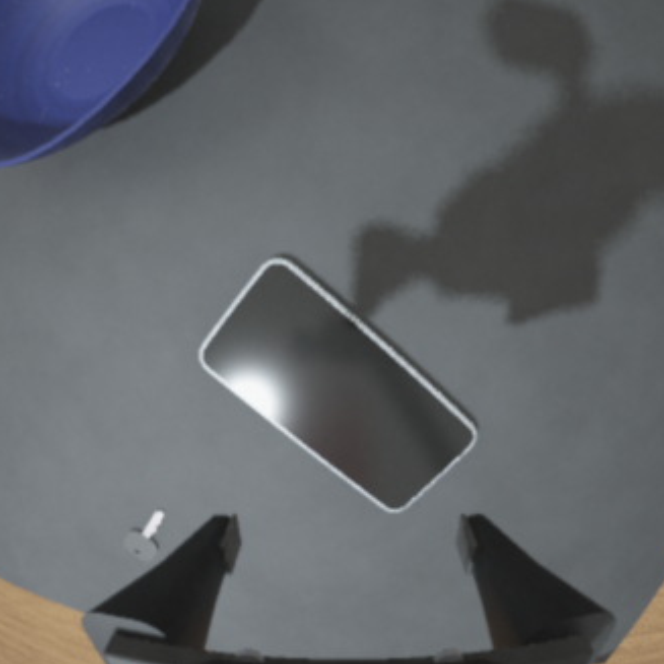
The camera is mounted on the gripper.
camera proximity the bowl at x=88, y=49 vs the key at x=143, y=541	The bowl
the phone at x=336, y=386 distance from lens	21.7 cm
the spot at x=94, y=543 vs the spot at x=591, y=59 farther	The spot at x=94, y=543
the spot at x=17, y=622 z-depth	124.5 cm
